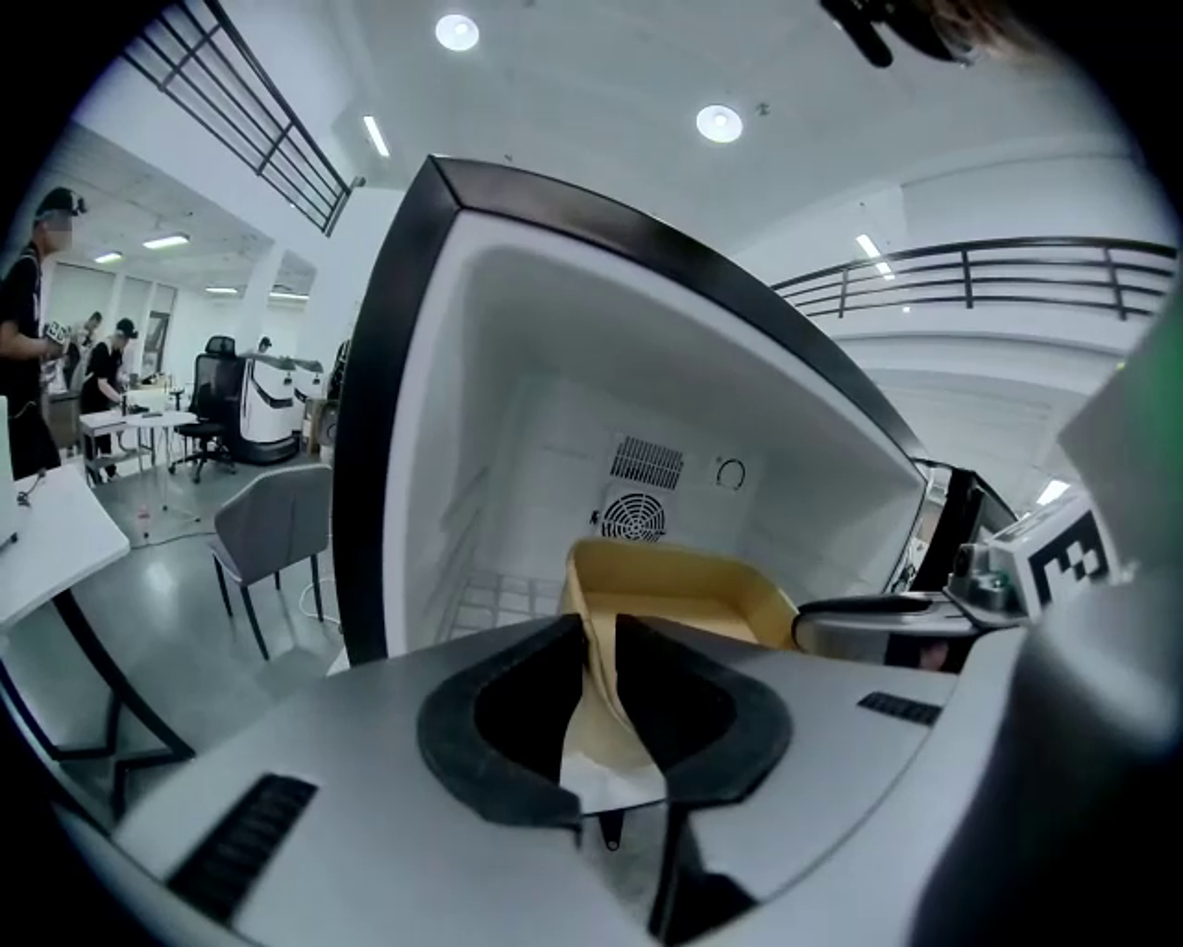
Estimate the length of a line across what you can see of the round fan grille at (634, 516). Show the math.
Physical span ≈ 7.5 cm
Edge pixels: (603, 516), (664, 516)
Span in the image = 664 - 603 = 61 px
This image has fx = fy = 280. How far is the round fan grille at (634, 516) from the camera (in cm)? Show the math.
Depth = focal length * physical span / span in the image = 280 * 7.5 / 61 = 34.4 cm
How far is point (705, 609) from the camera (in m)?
0.167
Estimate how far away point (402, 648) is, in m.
0.092
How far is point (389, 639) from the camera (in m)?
0.090
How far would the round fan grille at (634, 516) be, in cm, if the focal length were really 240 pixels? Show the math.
Depth = focal length * physical span / span in the image = 240 * 7.5 / 61 = 29.5 cm
